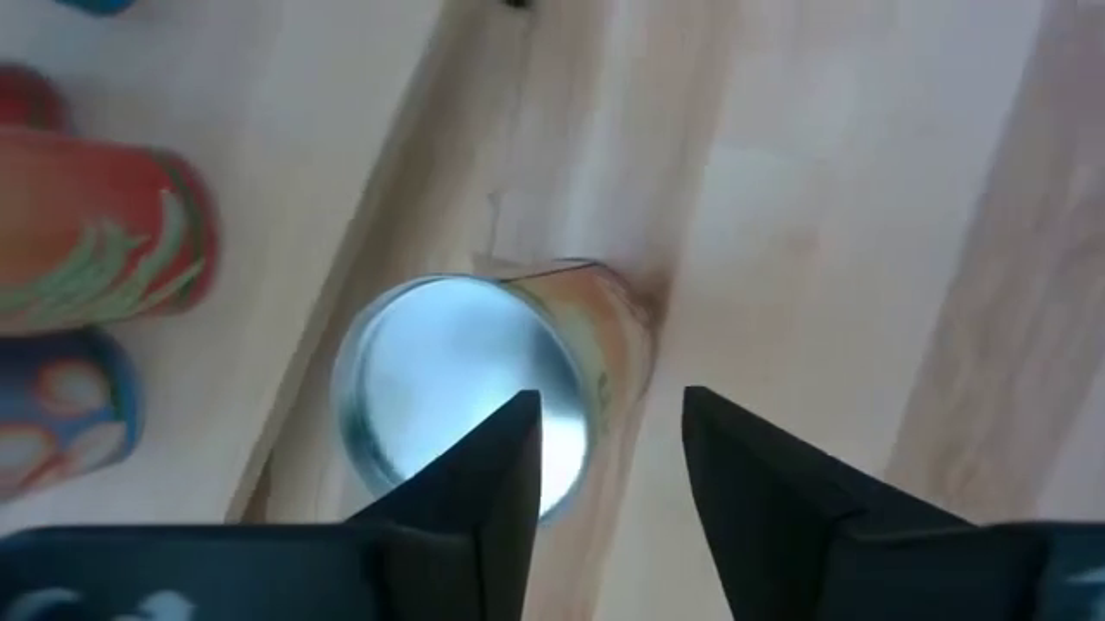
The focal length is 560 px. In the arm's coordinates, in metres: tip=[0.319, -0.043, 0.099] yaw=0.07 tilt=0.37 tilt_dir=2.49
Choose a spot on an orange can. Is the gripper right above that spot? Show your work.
Orange can: at (458, 397)
Spot straight below the gripper: (665, 336)
Error right in the image ≈ -0.036 m
Error up in the image ≈ -0.001 m
Image right, in the arm's axes = (cos(yaw), sin(yaw)) = (cos(0.07), sin(0.07)) = (0.998, 0.070)
Image up, in the arm's axes = (-sin(yaw), cos(yaw)) = (-0.070, 0.998)
Move = error right × image right + error up × image up = -0.036 × (0.998, 0.070) + (-0.001) × (-0.070, 0.998) = (-0.036, -0.004) m
New position = tip + move = (0.319, -0.043) + (-0.036, -0.004) = (0.283, -0.047) m
Length of the move = √((-0.036)² + (-0.004)²) = 0.036 m
Lined up (within 0.02 m)? 0.036 ≥ 0.02, so no
